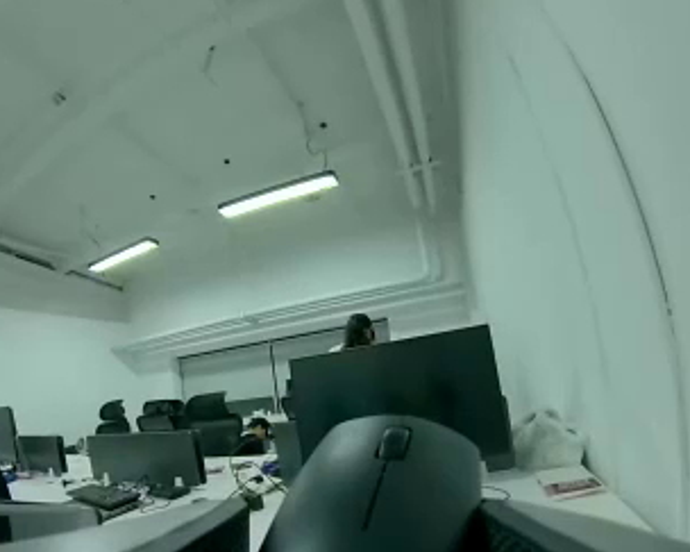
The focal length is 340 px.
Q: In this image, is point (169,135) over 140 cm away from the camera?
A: yes
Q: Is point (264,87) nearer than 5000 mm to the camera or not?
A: yes
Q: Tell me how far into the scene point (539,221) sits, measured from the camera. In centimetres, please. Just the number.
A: 110
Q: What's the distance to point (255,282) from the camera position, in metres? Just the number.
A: 4.32
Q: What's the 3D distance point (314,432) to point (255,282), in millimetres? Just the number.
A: 3544
